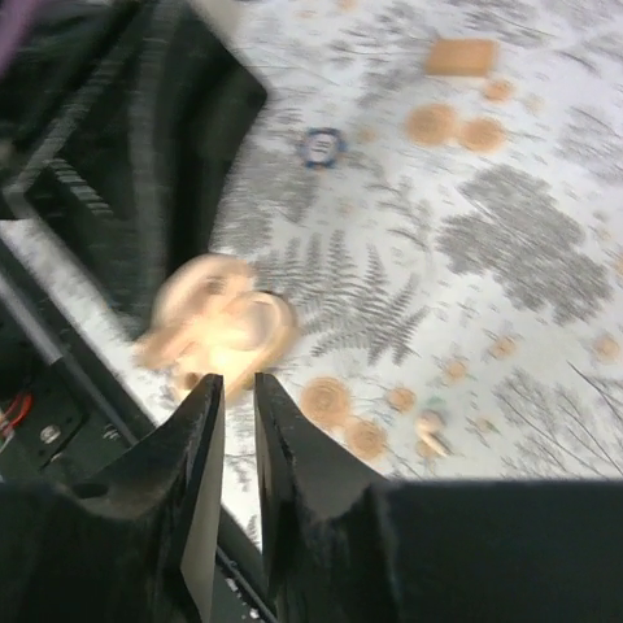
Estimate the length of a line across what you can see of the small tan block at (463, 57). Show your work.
Actual size ≈ 5.1 cm
Endpoints: (427, 57), (495, 57)
Size in pixels = 495 - 427 = 68 px
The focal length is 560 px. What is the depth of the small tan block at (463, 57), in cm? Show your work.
Distance from the camera = focal length · actual size / size in pixels = 560 · 5.1 / 68 = 42.0 cm
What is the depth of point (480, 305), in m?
0.40
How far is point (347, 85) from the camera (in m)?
0.49
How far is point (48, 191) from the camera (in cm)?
21.6
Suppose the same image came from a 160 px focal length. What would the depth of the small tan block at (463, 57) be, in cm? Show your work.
Distance from the camera = focal length · actual size / size in pixels = 160 · 5.1 / 68 = 12.0 cm
